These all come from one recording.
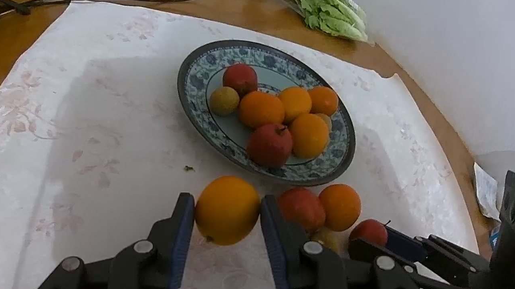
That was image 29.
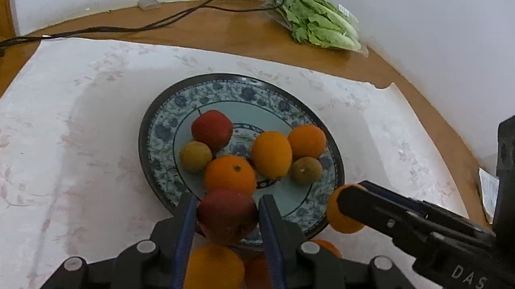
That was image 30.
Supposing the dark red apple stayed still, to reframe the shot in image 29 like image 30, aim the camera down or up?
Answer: up
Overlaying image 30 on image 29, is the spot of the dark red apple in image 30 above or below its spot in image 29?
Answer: below
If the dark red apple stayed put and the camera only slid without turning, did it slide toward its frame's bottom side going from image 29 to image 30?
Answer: no
